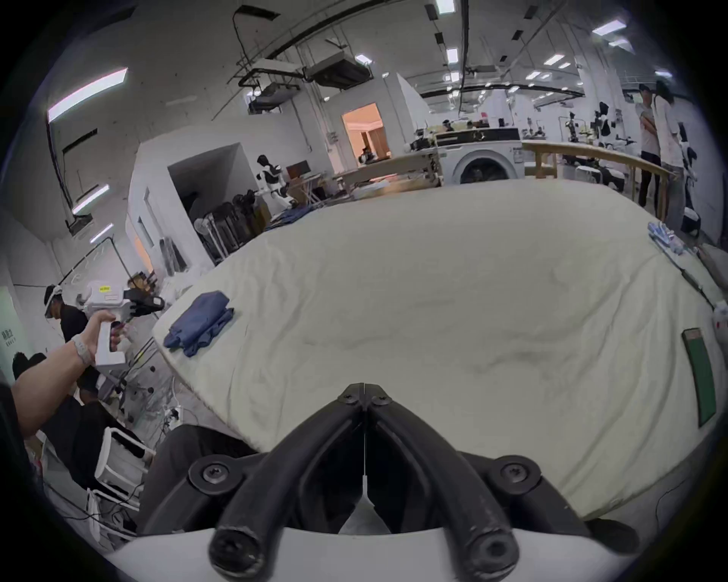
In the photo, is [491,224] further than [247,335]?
Yes

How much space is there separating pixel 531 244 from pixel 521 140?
123.9 cm

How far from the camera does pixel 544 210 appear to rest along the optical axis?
0.449 meters

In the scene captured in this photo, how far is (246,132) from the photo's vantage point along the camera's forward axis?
12.293ft

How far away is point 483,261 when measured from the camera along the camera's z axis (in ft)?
1.139

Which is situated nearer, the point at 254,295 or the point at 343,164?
the point at 254,295

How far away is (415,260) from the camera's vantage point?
417mm

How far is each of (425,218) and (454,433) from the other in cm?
58.1

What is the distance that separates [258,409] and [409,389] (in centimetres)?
19.9

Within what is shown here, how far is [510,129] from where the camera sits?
887mm

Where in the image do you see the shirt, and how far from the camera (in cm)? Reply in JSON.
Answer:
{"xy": [200, 317], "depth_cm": 43.6}

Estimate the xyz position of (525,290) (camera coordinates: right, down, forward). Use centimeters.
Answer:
(23.8, -0.2, 26.0)

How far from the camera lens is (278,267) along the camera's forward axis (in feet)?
2.027

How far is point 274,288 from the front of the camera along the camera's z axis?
50.7cm

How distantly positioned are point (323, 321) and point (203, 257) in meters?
4.299

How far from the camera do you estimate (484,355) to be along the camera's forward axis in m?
0.210

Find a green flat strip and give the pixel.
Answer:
(701, 379)

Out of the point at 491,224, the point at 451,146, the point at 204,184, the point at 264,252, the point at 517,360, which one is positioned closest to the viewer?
the point at 517,360

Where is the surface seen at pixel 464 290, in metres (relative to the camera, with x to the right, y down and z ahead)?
(0.151, -0.001, 0.304)
